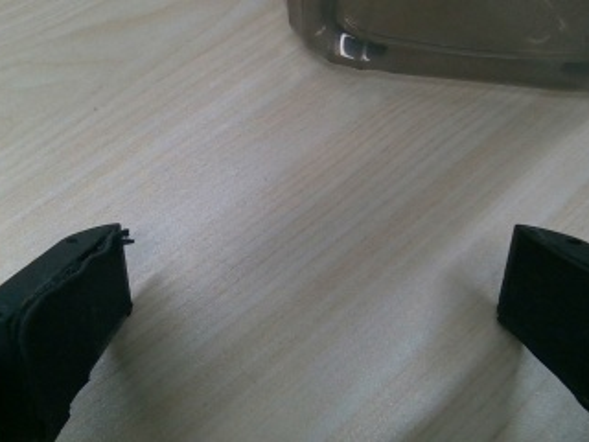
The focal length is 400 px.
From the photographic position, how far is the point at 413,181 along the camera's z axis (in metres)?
0.12

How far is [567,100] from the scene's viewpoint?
0.13m

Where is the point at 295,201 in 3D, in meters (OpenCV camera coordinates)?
(0.000, -0.006, 0.114)

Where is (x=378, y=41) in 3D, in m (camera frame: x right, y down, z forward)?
(0.029, -0.062, 0.139)

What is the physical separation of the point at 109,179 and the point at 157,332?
0.05m

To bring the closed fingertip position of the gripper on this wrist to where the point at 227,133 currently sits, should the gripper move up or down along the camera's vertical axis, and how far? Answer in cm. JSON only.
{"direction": "up", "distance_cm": 3.5}

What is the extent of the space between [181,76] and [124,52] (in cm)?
2.4

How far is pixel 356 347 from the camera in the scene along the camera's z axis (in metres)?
0.10

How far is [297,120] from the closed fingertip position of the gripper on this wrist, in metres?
0.04

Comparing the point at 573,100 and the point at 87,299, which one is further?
the point at 573,100

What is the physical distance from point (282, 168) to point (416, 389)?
0.224ft

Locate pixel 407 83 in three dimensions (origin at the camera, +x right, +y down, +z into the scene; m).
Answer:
(0.038, -0.046, 0.134)

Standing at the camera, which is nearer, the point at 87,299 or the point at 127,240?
the point at 87,299

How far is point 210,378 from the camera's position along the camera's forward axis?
9.4 cm

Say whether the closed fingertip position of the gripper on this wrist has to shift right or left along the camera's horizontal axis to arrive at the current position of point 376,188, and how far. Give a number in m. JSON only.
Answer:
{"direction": "right", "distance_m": 0.019}

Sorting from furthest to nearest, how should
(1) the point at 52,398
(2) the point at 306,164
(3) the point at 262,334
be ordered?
1. (2) the point at 306,164
2. (3) the point at 262,334
3. (1) the point at 52,398

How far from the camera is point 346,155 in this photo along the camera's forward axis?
0.12 m

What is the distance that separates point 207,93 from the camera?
130 millimetres

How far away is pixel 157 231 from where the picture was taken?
109 millimetres

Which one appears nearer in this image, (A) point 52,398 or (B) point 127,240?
(A) point 52,398

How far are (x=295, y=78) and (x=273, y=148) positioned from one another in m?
0.03

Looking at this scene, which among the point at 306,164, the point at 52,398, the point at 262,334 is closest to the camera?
the point at 52,398

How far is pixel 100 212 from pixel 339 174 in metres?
0.07

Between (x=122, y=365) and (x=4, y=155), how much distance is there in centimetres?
7.7

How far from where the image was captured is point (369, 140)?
4.89 inches

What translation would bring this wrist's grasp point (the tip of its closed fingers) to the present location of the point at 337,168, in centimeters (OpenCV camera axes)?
(0.8, -2.3, 0.6)

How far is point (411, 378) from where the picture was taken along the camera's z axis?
9.5 cm
